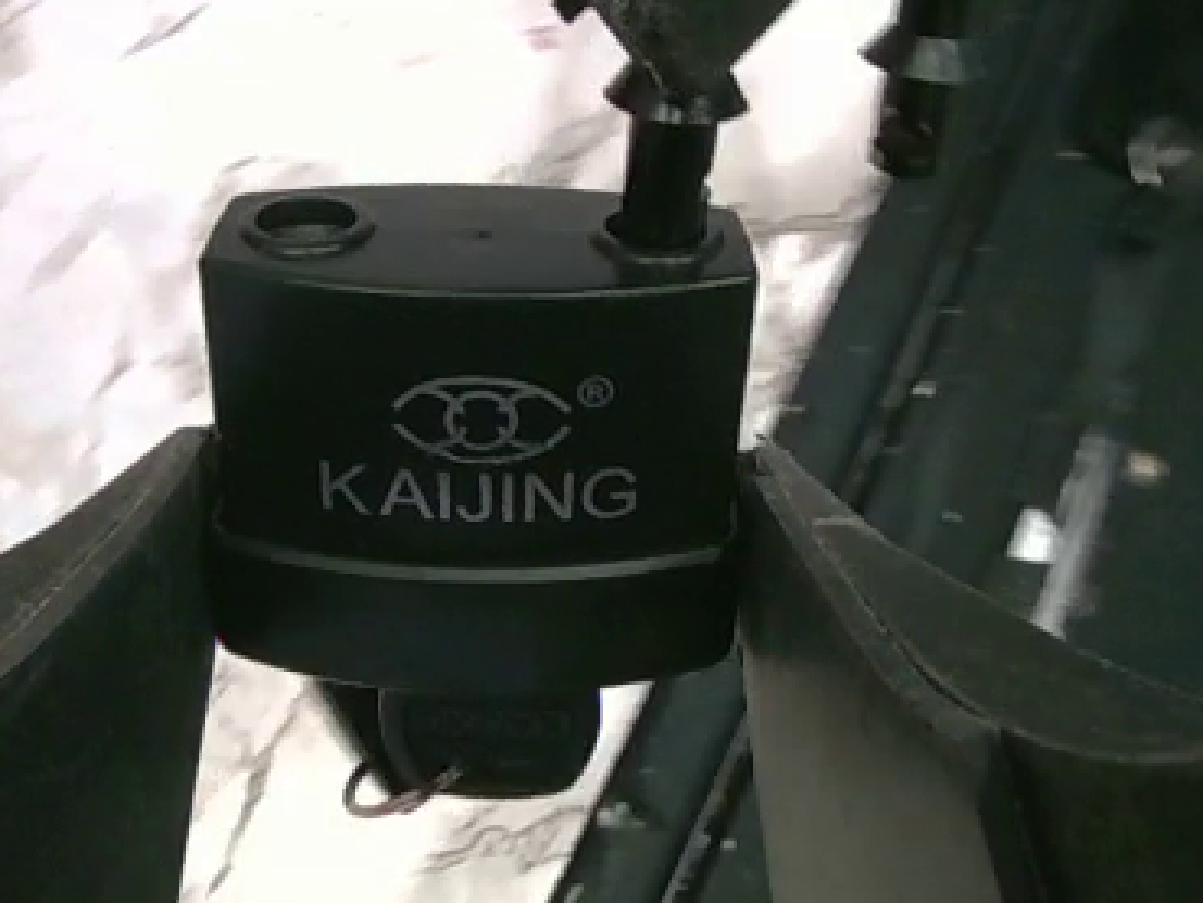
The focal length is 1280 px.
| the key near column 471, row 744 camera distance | 144 mm. |
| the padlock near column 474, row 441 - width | 52 mm. |
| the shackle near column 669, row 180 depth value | 121 mm. |
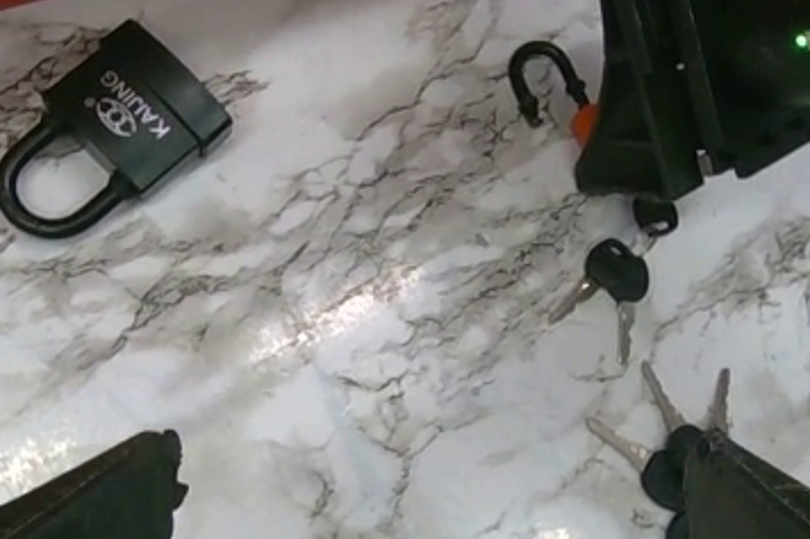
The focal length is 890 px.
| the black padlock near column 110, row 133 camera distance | 336 mm. |
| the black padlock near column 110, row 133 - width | 53 mm. |
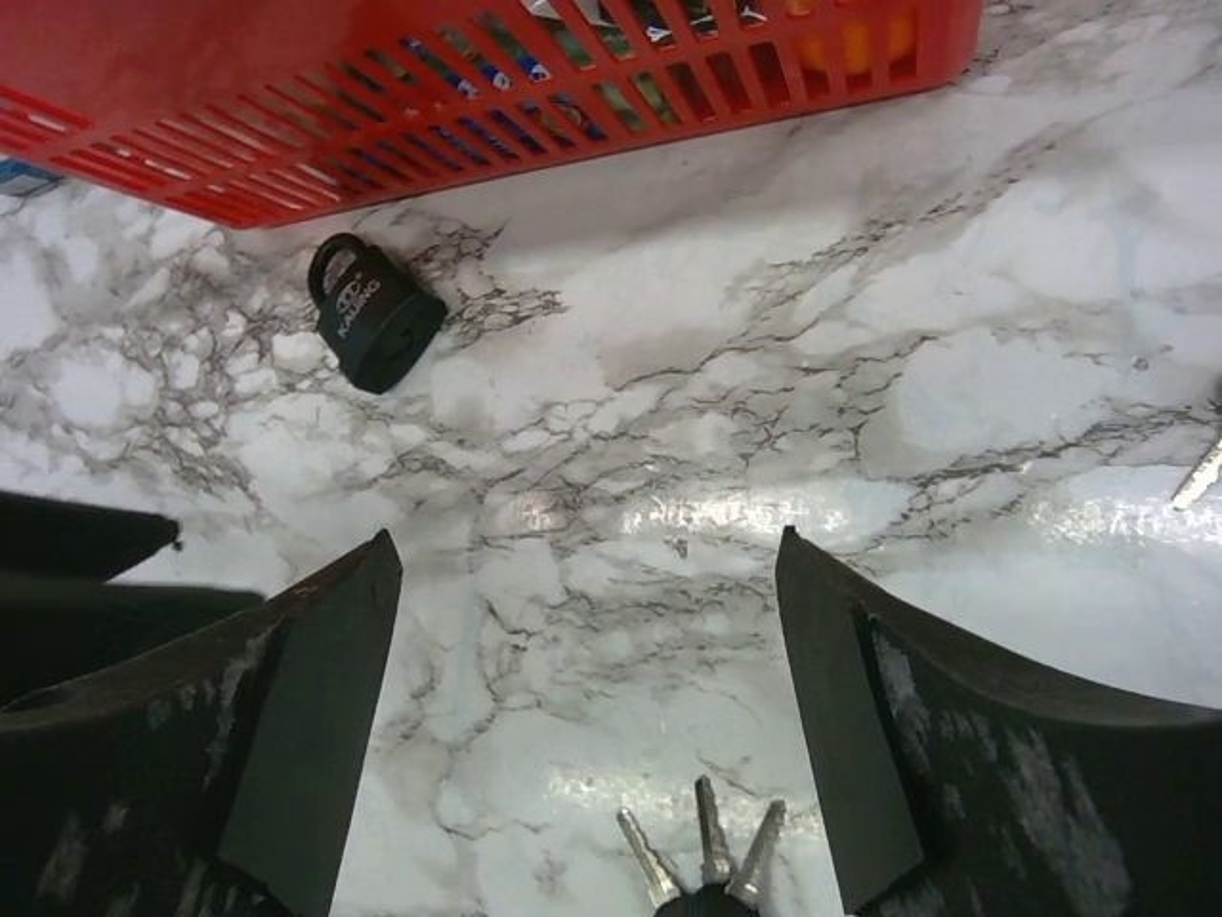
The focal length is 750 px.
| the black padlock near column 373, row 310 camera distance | 342 mm. |
